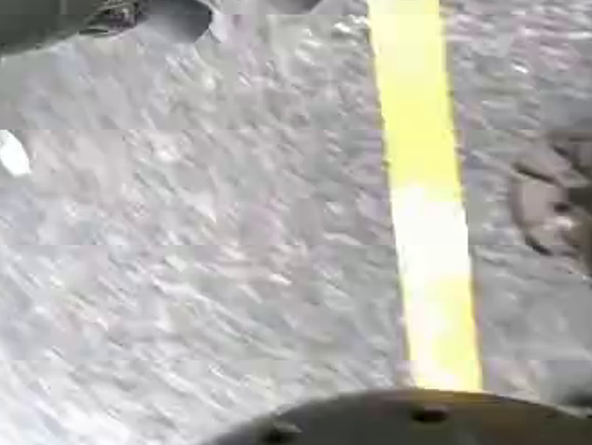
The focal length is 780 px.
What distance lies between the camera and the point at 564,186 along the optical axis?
65.3 centimetres

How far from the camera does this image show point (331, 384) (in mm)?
861

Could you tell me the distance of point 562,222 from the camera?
0.66 metres

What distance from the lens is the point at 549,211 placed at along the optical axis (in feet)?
2.19

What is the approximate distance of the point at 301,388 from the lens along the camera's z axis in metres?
0.88
